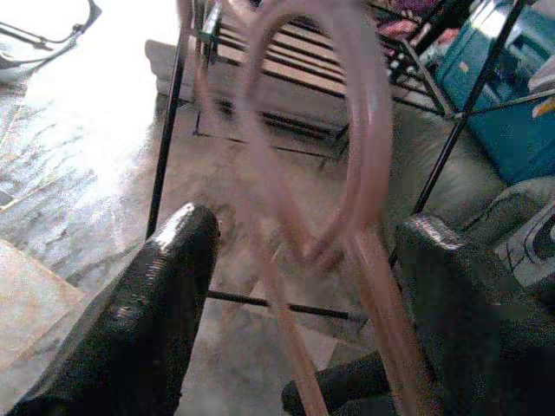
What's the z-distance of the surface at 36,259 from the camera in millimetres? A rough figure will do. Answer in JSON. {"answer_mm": 748}
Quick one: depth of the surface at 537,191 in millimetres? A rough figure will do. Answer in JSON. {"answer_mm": 620}
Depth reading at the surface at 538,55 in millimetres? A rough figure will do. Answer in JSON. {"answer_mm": 763}
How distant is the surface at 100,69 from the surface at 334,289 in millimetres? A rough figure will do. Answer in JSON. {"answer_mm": 1115}
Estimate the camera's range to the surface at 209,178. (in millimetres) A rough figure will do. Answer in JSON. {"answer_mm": 1063}
